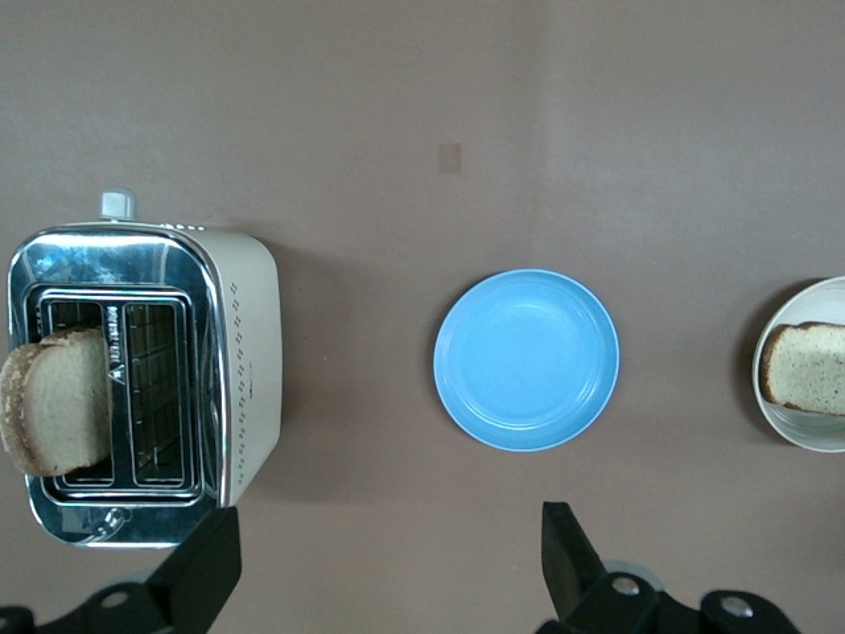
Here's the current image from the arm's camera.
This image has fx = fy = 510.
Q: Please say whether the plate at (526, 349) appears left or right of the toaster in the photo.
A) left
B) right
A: B
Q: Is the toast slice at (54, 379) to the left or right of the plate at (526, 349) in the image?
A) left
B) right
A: A
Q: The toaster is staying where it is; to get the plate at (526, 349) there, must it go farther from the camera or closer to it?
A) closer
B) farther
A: A
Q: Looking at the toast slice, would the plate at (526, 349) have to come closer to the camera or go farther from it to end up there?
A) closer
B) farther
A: A
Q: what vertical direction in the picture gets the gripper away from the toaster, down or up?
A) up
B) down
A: B
